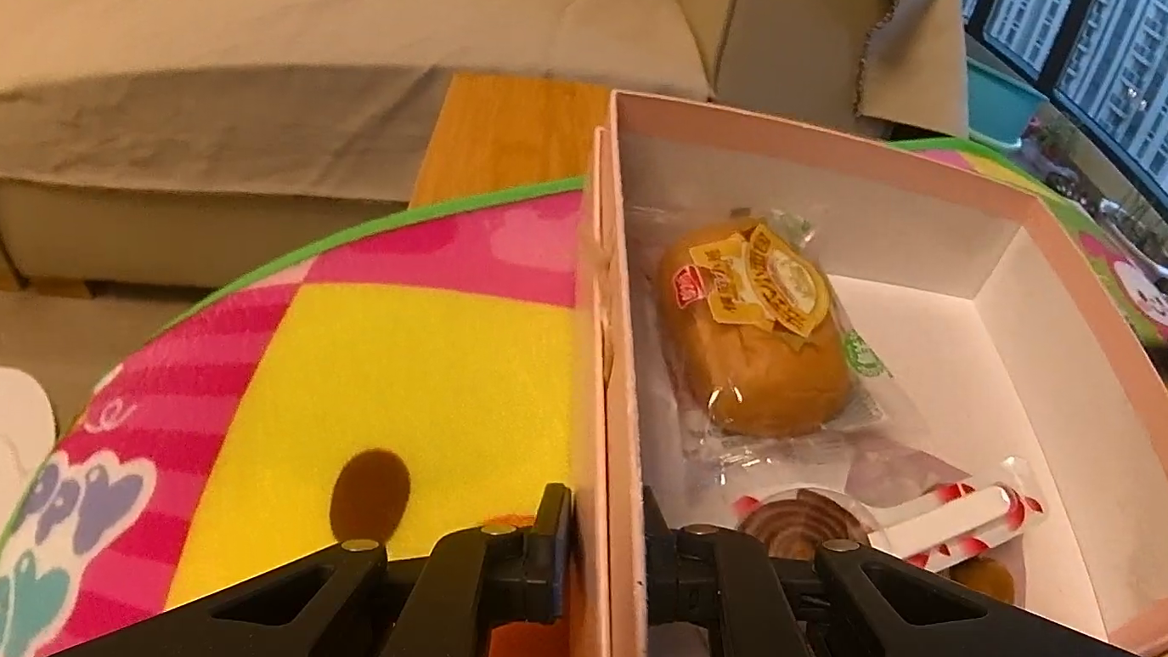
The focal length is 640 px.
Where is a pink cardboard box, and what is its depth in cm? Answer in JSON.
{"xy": [1102, 331], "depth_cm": 18.4}
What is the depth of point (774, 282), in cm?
19.2
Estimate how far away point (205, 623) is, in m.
0.064
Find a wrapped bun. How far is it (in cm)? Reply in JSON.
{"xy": [753, 338], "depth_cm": 18.1}
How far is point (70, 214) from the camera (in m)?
0.652
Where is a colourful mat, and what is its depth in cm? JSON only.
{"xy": [422, 365], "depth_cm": 19.6}
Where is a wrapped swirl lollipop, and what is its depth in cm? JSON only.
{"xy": [804, 523], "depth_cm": 16.0}
